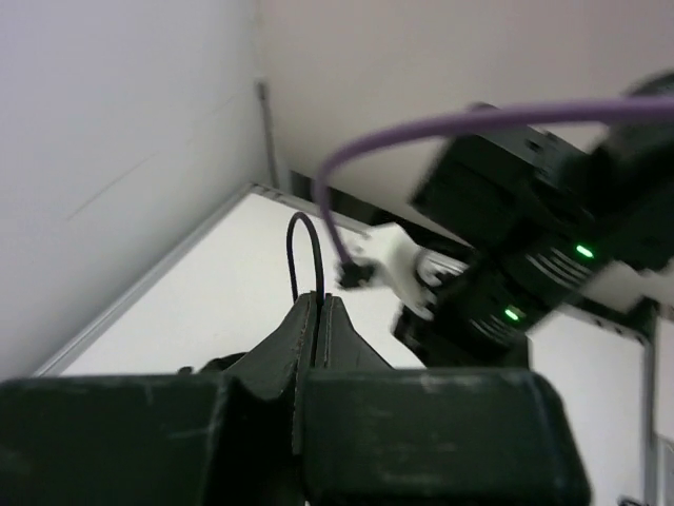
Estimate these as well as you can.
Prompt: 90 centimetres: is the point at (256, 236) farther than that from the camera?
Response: no

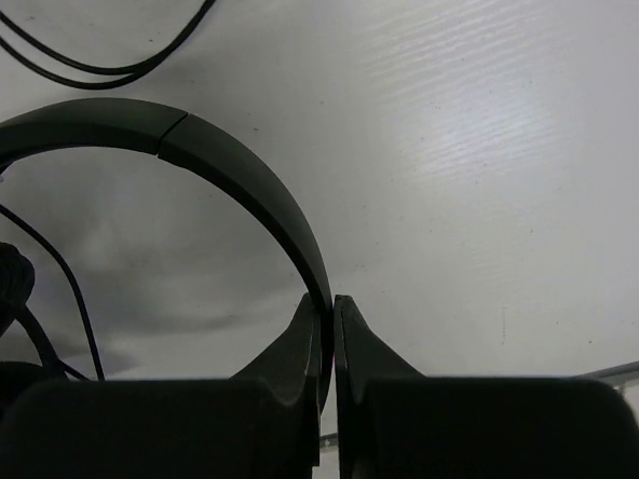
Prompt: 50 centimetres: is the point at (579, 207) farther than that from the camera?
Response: no

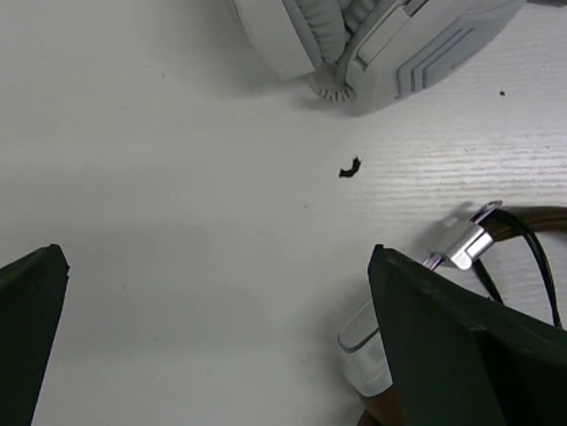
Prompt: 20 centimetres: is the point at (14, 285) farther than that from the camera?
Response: no

